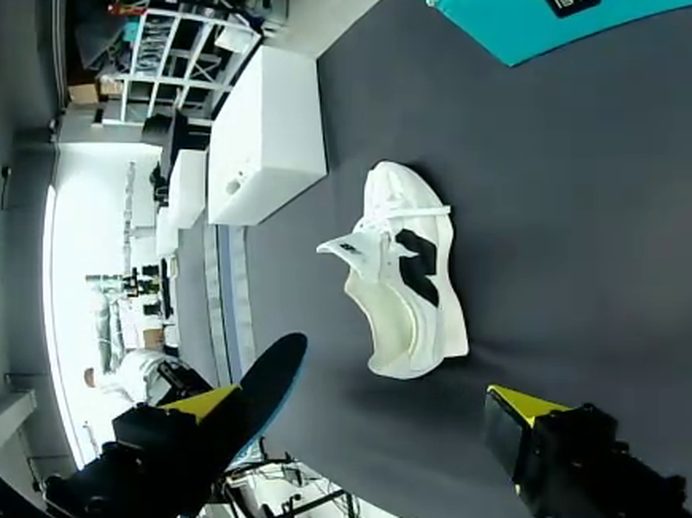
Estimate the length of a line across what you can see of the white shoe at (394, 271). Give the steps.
Real size ≈ 14.3 cm
Opposite edges: (346, 293), (451, 247)
Size in the image = sqrt((451 - 346)^2 + (293 - 247)^2) = 115 px
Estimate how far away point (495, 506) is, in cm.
35.6
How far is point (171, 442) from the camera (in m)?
0.070
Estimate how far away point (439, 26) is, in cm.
40.1
